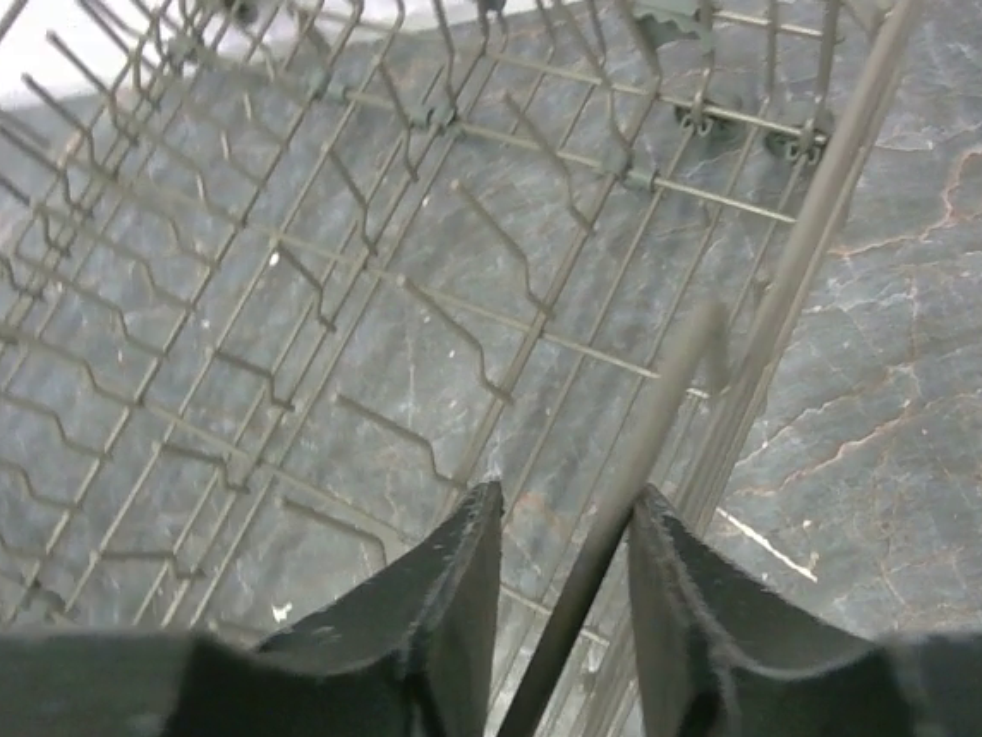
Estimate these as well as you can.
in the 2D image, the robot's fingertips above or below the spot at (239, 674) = above
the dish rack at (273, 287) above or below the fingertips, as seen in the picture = above
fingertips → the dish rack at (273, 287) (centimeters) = 33.9
